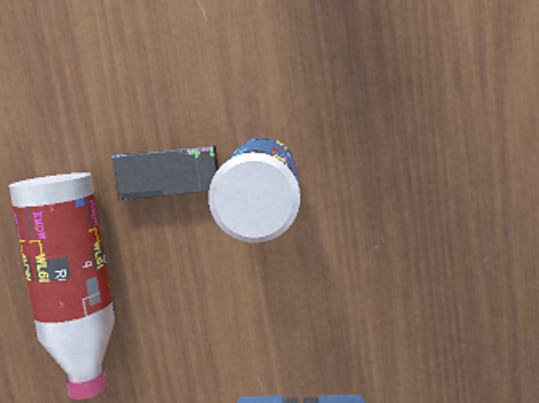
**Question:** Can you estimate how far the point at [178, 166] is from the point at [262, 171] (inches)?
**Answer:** 5.5 inches

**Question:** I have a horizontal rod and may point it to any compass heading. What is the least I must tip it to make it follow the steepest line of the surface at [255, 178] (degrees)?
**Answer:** 0°

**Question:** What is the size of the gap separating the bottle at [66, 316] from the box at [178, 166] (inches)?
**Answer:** 0.7 inches

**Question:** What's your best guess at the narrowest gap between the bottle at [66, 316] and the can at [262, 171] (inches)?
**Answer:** 4.1 inches

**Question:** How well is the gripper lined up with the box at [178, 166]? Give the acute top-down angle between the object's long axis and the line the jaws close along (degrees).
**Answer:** 5°

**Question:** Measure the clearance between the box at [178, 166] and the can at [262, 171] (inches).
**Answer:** 0.4 inches

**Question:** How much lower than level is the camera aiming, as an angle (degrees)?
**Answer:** 79°

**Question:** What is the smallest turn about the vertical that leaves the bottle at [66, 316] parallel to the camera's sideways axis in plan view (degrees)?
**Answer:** 84°

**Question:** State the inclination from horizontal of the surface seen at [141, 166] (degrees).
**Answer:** 0°

